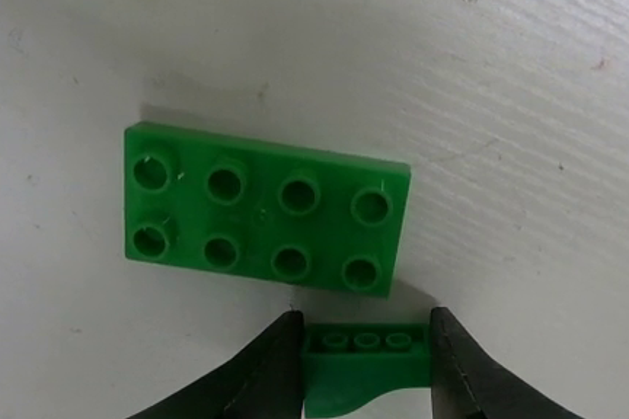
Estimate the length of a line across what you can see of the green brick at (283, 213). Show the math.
Physical size ≈ 6.1 cm
Endpoints: (125, 188), (400, 233)
Apparent size = √((400 − 125)² + (233 − 188)²) = 279 px
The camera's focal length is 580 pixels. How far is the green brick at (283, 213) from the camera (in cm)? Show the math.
Depth = focal length × physical size ÷ apparent size = 580 × 6.1 ÷ 279 = 12.7 cm
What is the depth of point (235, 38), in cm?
12.5
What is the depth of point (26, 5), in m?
0.122
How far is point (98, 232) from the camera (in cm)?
14.2
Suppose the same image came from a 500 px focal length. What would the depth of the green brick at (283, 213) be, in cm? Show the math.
Depth = focal length × physical size ÷ apparent size = 500 × 6.1 ÷ 279 = 10.9 cm
